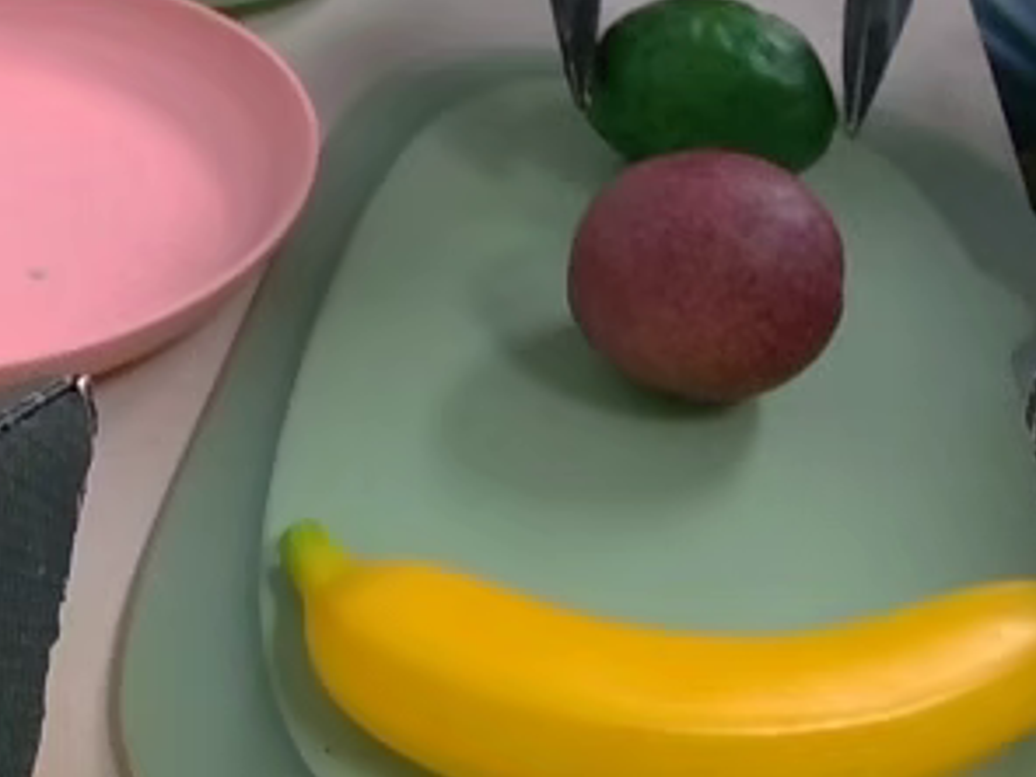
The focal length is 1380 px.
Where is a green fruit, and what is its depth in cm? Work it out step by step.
Location: (694, 68)
Opposite edges: (595, 72), (829, 87)
Size in the image = √((829 − 595)² + (87 − 72)²) = 234 px
Real size ≈ 6.8 cm
Distance = focal length × real size ÷ size in the image = 1380 × 6.8 ÷ 234 = 40.1 cm
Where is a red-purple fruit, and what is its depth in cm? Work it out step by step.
Location: (708, 257)
Opposite edges: (568, 278), (841, 278)
Size in the image = 841 − 568 = 273 px
Real size ≈ 6.2 cm
Distance = focal length × real size ÷ size in the image = 1380 × 6.2 ÷ 273 = 31.3 cm
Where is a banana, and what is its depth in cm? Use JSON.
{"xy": [568, 715], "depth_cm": 23.1}
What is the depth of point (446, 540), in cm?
28.2
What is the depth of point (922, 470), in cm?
31.7
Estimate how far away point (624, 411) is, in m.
0.32
